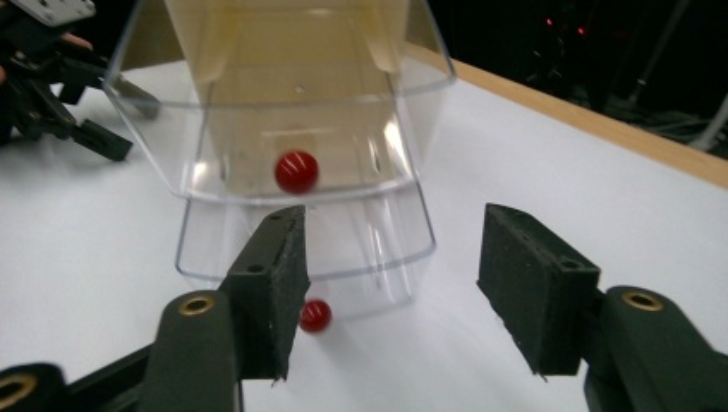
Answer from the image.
**Question:** What's the z-distance of the spot at pixel (339, 174) from the camera (centimeters)? No need to be exact.
**Answer:** 30 centimetres

**Question:** The spot at pixel (527, 45) is how far from the camera (centimeters)? No need to be exact.
**Answer:** 179 centimetres

**Question:** What's the distance from my viewpoint to the spot at pixel (366, 232) (centimeters)? No need to be exact.
**Answer:** 27 centimetres

**Question:** What is the depth value of the spot at pixel (354, 352) (centimeters)? No need to be exact.
**Answer:** 20 centimetres

**Question:** Does the spot at pixel (603, 249) sit beyond the 11 centimetres mark from the camera? Reply YES or NO.
**Answer:** YES

